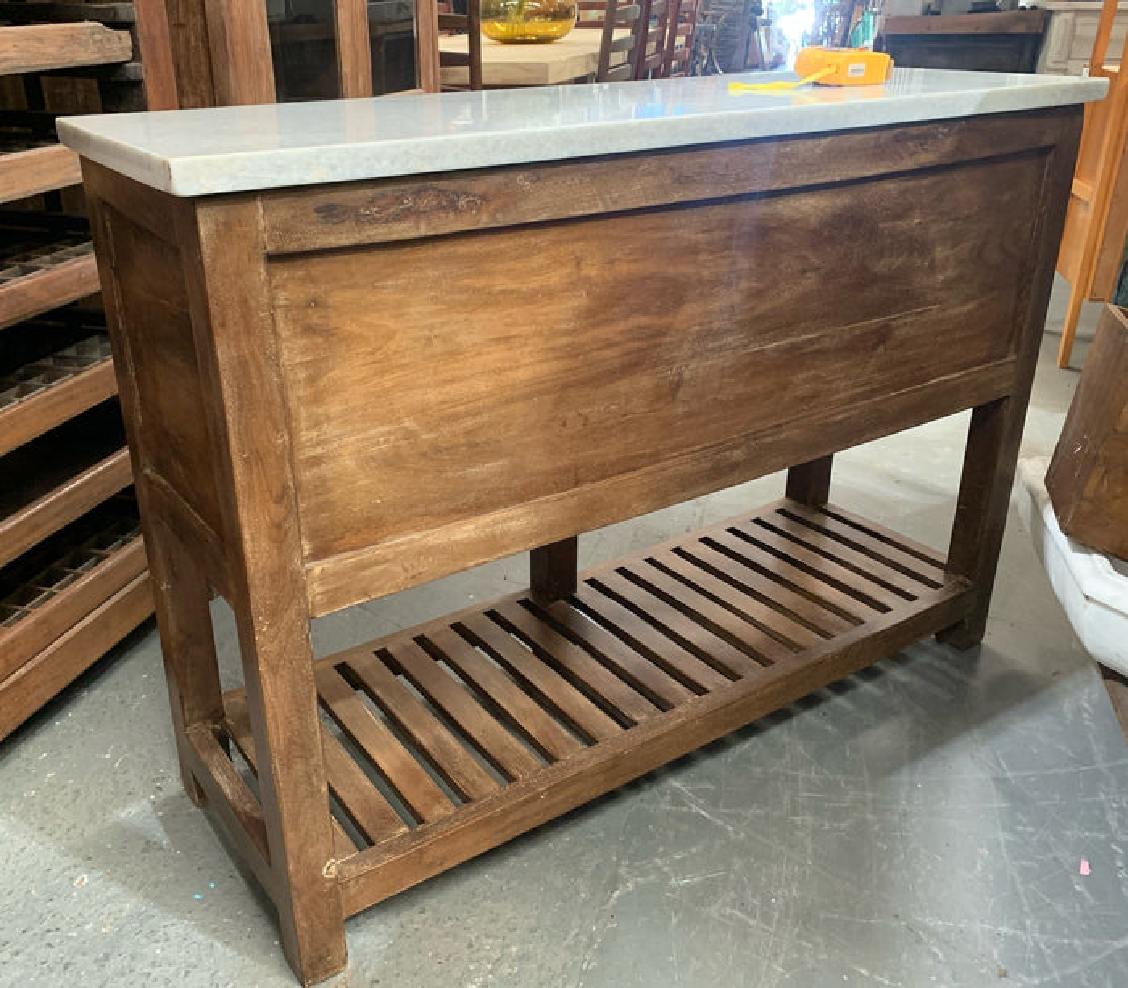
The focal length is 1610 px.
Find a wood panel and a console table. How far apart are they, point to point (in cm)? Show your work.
Wood panel: pixel (629, 181), depth ~ 203.6 cm
Console table: pixel (543, 424), depth ~ 210.7 cm
Gap across the image ~ 32.4 cm
Depth gap = 210.7 - 203.6 = 7.1 cm
Total distance = sqrt(gap across the image**2 + depth gap**2) = sqrt(32.4**2 + 7.1**2) = 33.2 cm
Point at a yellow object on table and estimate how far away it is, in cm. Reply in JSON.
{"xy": [829, 70], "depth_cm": 249.6}
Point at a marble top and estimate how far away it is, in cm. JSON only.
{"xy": [518, 126], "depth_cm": 193.7}
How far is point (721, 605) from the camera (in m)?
2.89
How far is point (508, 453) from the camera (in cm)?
208.9
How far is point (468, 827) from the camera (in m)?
2.25
